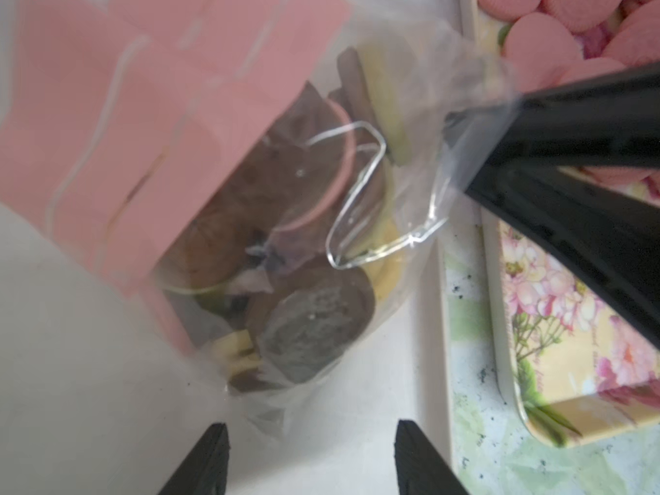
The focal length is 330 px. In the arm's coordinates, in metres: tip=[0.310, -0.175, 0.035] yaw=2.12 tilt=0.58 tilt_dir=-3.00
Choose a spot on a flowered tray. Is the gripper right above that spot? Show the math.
Flowered tray: at (587, 379)
Going straight down, the gripper lands at: (297, 407)
Offset right in the picture ≈ 0.141 m
Offset up in the picture ≈ -0.001 m
Picture right, in the arm's axes = (cos(yaw), sin(yaw)) = (cos(2.12), sin(2.12)) = (-0.522, 0.853)
Picture up, in the arm's axes = (-sin(yaw), cos(yaw)) = (-0.853, -0.522)
Move = offset right * picture right + offset up * picture up = 0.141 * (-0.522, 0.853) + (-0.001) * (-0.853, -0.522) = (-0.073, 0.121) m
New position = tip + move = (0.310, -0.175) + (-0.073, 0.121) = (0.237, -0.054) m
Length of the move = sqrt((-0.073)^2 + 0.121^2) = 0.141 m
Lined up (within 0.02 m)? 0.141 >= 0.02, so no
